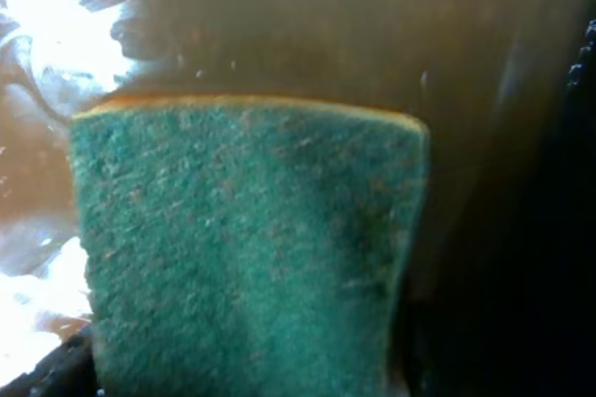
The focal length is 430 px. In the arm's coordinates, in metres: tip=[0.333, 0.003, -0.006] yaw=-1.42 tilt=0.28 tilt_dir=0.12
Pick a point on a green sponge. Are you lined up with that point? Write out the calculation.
Green sponge: at (247, 250)
Going straight down, the gripper lands at: (269, 322)
Gap right in the picture ≈ -0.003 m
Gap up in the picture ≈ 0.025 m
Picture right, in the arm's axes = (cos(yaw), sin(yaw)) = (cos(-1.42), sin(-1.42)) = (0.150, -0.989)
Picture up, in the arm's axes = (-sin(yaw), cos(yaw)) = (0.989, 0.150)
Move = gap right * picture right + gap up * picture up = -0.003 * (0.150, -0.989) + 0.025 * (0.989, 0.150) = (0.024, 0.007) m
New position = tip + move = (0.333, 0.003) + (0.024, 0.007) = (0.357, 0.010) m
Length of the move = sqrt(0.024^2 + 0.007^2) = 0.025 m
Lined up (within 0.02 m)? 0.025 >= 0.02, so no
